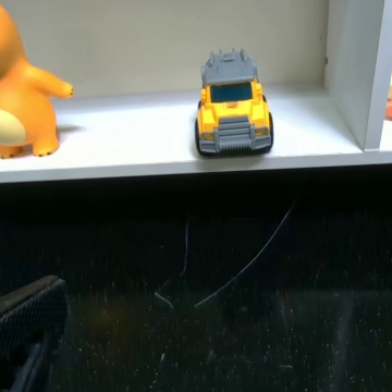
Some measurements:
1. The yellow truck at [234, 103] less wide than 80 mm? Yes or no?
yes
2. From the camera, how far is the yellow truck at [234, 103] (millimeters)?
271 mm
